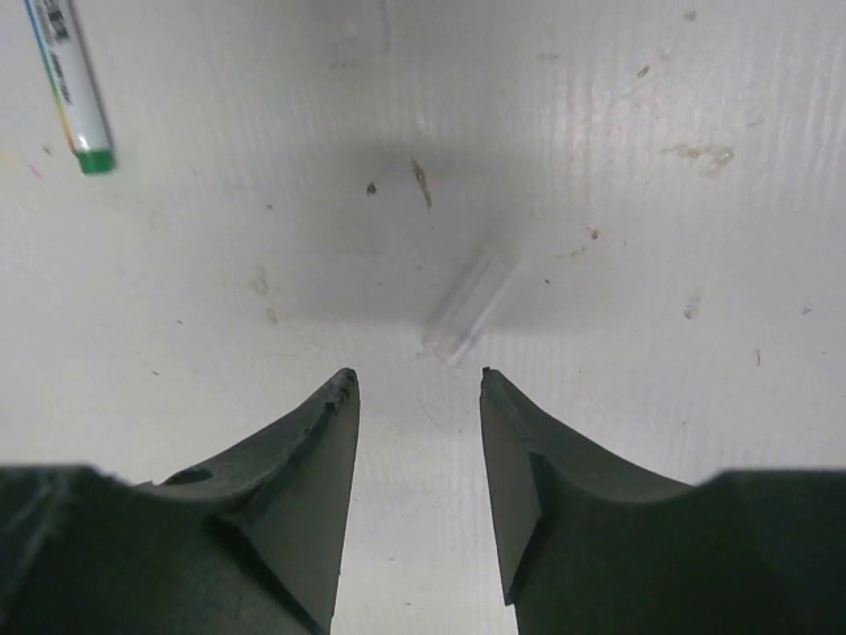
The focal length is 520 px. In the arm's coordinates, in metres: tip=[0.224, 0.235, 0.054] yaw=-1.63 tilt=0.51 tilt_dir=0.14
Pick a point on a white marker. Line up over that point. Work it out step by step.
White marker: at (62, 60)
Going straight down, the gripper lands at: (432, 332)
Gap right in the picture ≈ -0.109 m
Gap up in the picture ≈ 0.087 m
Picture right, in the arm's axes = (cos(yaw), sin(yaw)) = (cos(-1.63), sin(-1.63)) = (-0.059, -0.998)
Picture up, in the arm's axes = (-sin(yaw), cos(yaw)) = (0.998, -0.059)
Move = gap right × picture right + gap up × picture up = -0.109 × (-0.059, -0.998) + 0.087 × (0.998, -0.059) = (0.093, 0.104) m
Goal = tip + move = (0.224, 0.235) + (0.093, 0.104) = (0.317, 0.339) m
Distance to move = √(0.093² + 0.104²) = 0.140 m
Lined up already (within 0.02 m)? 0.140 ≥ 0.02, so no
